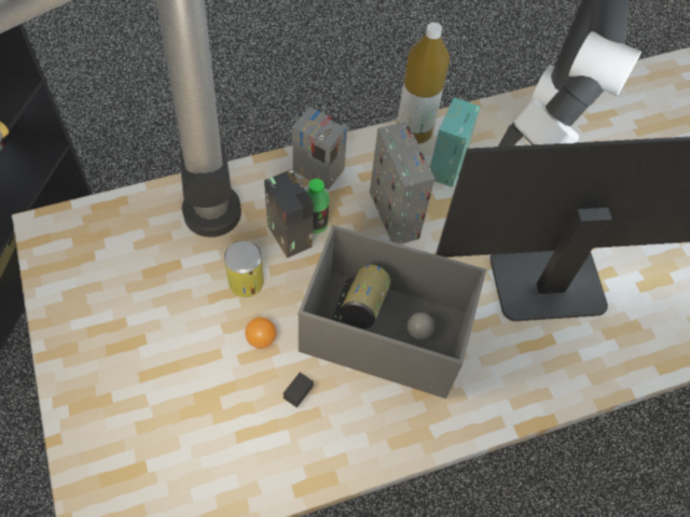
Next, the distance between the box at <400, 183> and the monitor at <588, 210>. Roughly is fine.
Roughly 0.3 m

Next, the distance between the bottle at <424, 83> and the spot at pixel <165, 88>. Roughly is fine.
Roughly 1.5 m

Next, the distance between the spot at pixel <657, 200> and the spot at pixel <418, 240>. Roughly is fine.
Roughly 0.5 m

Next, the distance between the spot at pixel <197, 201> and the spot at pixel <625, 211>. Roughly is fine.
Roughly 0.8 m

